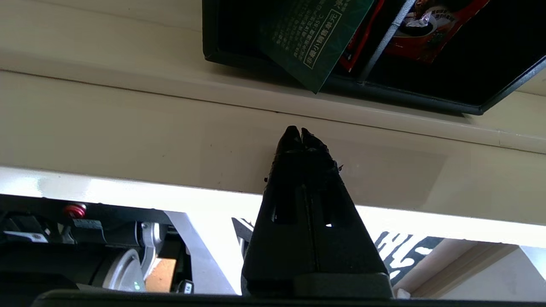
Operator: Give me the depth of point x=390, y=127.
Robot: 173 millimetres
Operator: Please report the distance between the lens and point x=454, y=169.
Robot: 164 millimetres
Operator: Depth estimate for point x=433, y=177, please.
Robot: 158 millimetres
